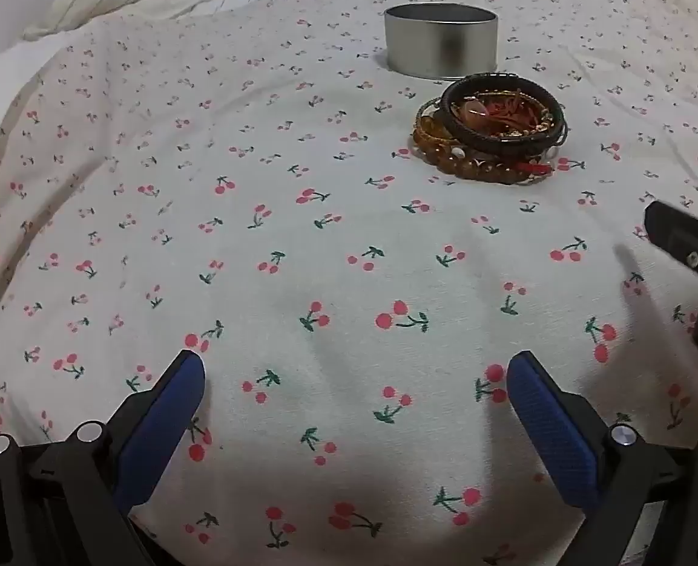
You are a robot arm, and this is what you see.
What's the distance to the spot at (376, 397) from the camera position?
1. 23.2 cm
2. 12.6 cm
3. 43.0 cm
4. 79.5 cm
2.
Which has more distance from the camera: the spot at (534, 470) or the spot at (396, 149)?
1. the spot at (534, 470)
2. the spot at (396, 149)
2.
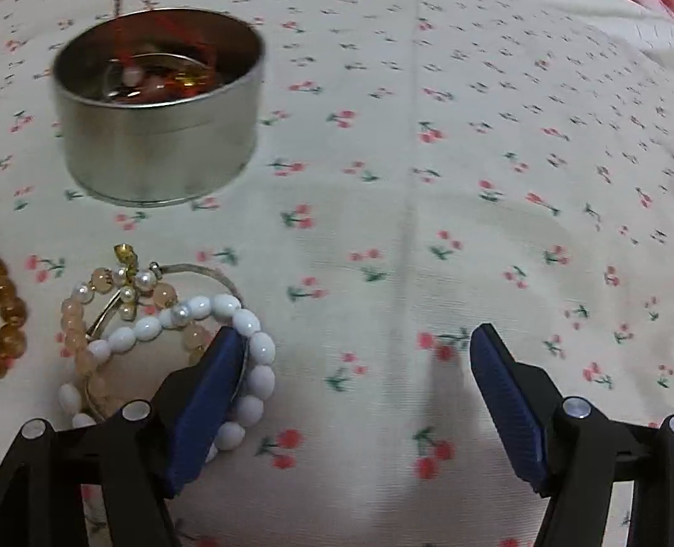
What's the distance to the spot at (389, 424) from the camera position?
1. 4.2 cm
2. 11.4 cm
3. 6.9 cm
2.
Which has more distance from the camera: the spot at (314, 510) or the spot at (159, 198)?
1. the spot at (314, 510)
2. the spot at (159, 198)
2.
